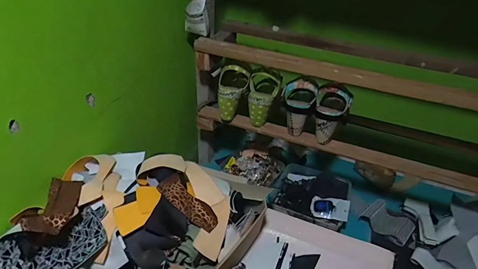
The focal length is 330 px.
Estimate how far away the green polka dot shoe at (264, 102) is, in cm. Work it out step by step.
Edges: (272, 74), (251, 124)
Actual span across the view ≈ 13.6 cm
Span in pixels = √((272 - 251)² + (124 - 74)²) = 54 px
Distance = focal length · actual span / span in pixels = 330 · 13.6 / 54 = 83.1 cm
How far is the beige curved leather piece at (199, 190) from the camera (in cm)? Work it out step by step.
Edges: (142, 162), (220, 251)
Actual span across the view ≈ 21.0 cm
Span in pixels = √((220 - 142)² + (251 - 162)²) = 118 px
Distance = focal length · actual span / span in pixels = 330 · 21.0 / 118 = 58.7 cm
